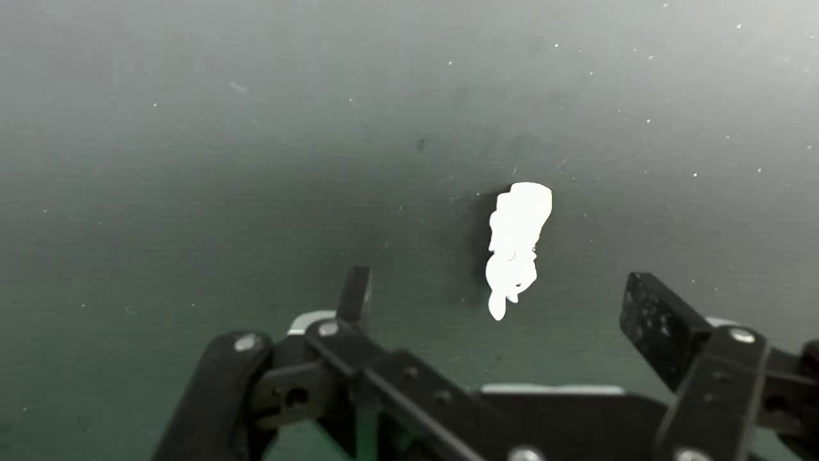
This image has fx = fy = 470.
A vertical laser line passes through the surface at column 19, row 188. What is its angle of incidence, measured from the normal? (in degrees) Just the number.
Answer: 0
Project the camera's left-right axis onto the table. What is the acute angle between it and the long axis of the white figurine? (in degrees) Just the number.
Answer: 82
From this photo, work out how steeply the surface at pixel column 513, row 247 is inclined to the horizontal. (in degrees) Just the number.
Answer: 14
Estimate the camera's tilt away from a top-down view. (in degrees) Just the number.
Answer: 25
